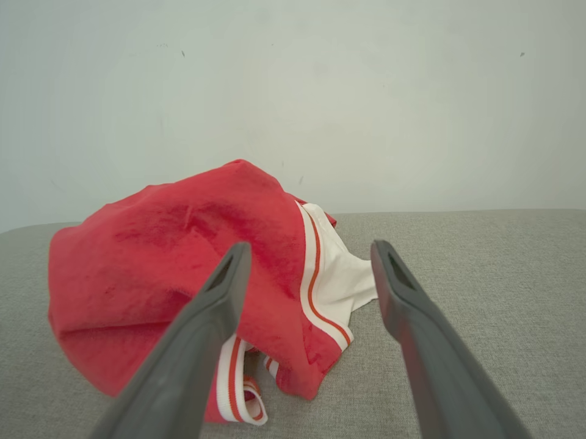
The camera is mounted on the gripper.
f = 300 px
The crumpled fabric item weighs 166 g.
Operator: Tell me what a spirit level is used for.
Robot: A spirit level is used to check whether a surface is perfectly horizontal or vertical.
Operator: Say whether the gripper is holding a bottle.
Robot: No, there is no bottle between the gripper's fingers.
Operator: Would you say the garment at (174, 269) lies more than 7.3cm from where the camera is? (yes/no)
Robot: yes
Operator: The point at (143, 147) and the point at (4, 46): distance?
Robot: roughly 32.7cm
Operator: The point at (373, 373) — depth?
Robot: roughly 19.7cm
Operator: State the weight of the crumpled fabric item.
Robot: The crumpled fabric item weighs 166 g.
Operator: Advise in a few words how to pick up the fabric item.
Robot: Pinch a raised fold and lift gently.
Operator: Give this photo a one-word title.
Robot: Crumpled
Operator: Find the distance between the garment at (174, 269) and the point at (362, 124).
Robot: roughly 48.0cm
